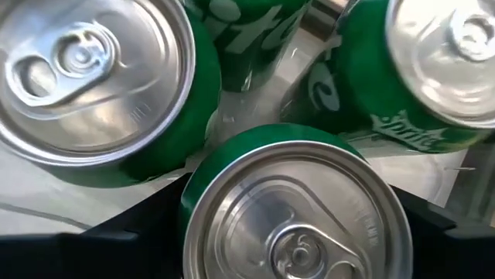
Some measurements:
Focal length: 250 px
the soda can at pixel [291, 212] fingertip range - 3.9 cm.
